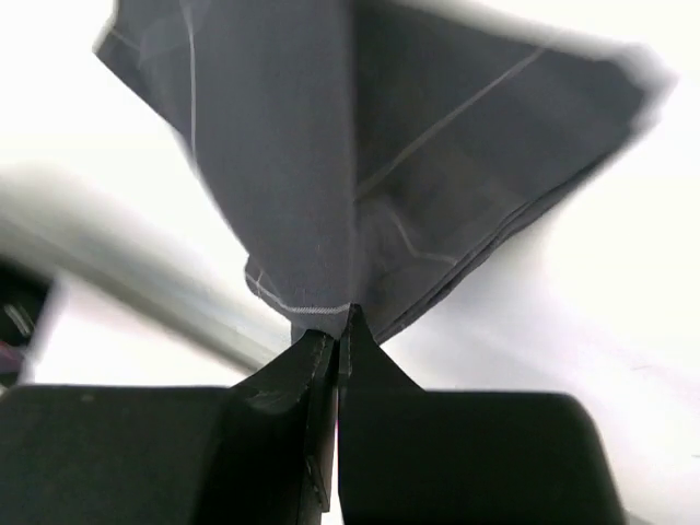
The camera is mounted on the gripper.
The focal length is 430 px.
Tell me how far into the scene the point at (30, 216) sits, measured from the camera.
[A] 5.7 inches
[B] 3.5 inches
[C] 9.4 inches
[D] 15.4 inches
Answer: D
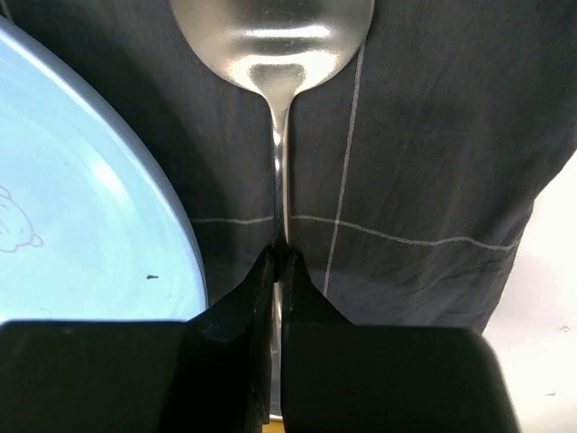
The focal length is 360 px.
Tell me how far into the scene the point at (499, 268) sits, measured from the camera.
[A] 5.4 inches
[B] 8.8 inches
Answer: A
